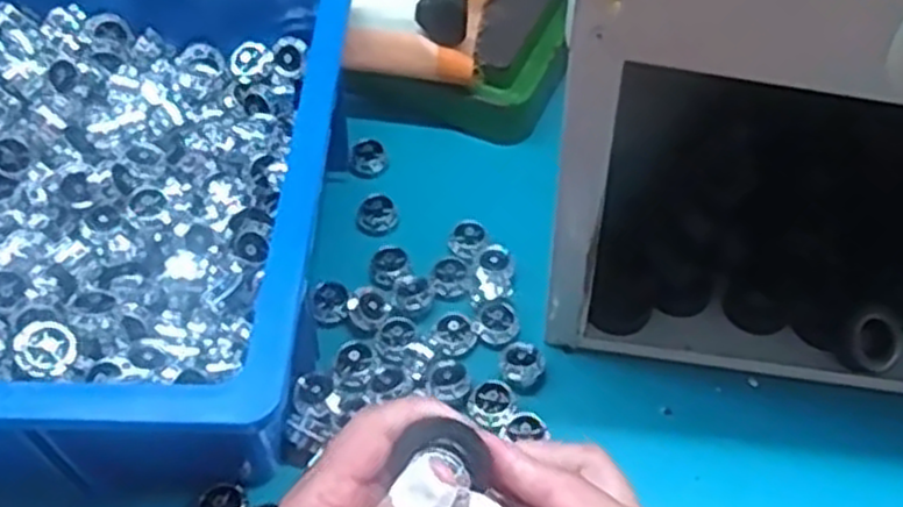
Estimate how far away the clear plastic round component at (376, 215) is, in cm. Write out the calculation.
Edges: (376, 194), (376, 237)
True size ≈ 2.6 cm
Apparent size = 237 - 194 = 43 px
Focal length ≈ 880 px
Distance from the camera = focal length × true size / apparent size = 880 × 2.6 / 43 = 53.2 cm
